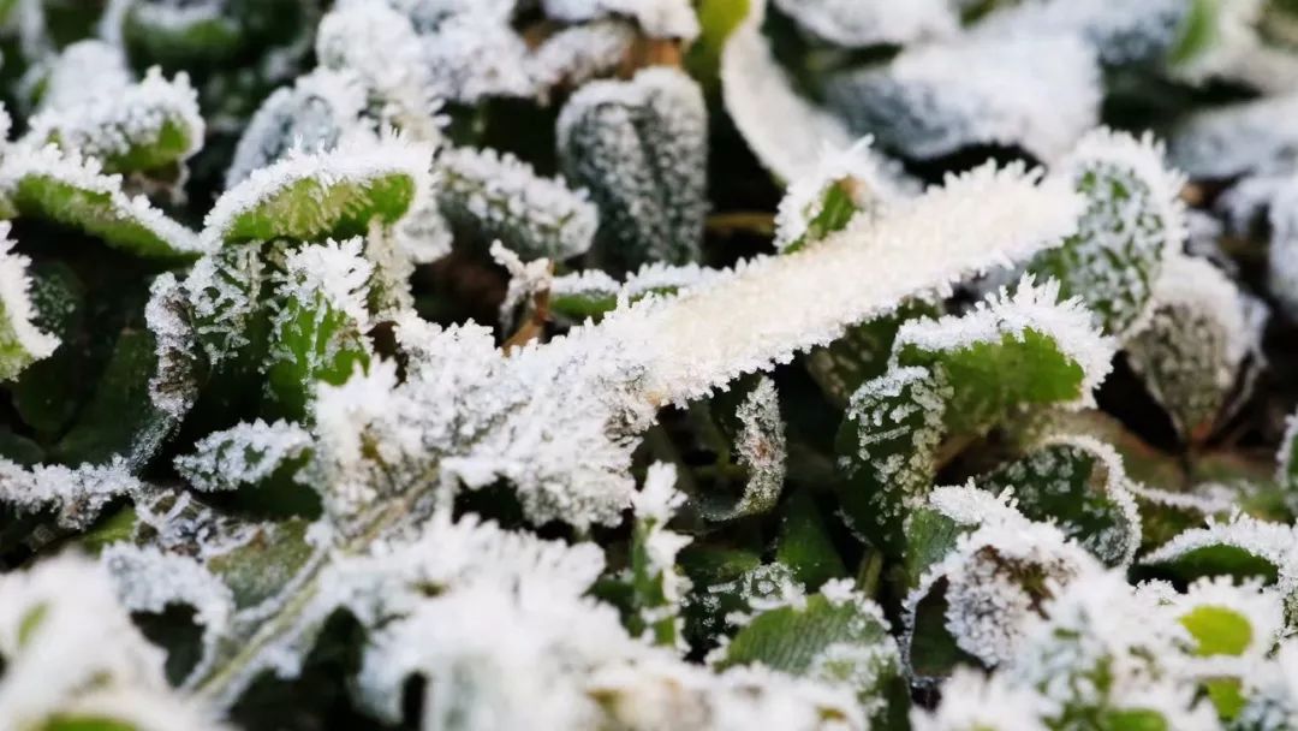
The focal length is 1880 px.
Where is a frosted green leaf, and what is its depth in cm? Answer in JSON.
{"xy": [959, 393], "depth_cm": 11.9}
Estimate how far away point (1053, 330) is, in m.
0.114
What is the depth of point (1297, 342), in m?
0.153
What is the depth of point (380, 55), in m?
0.129
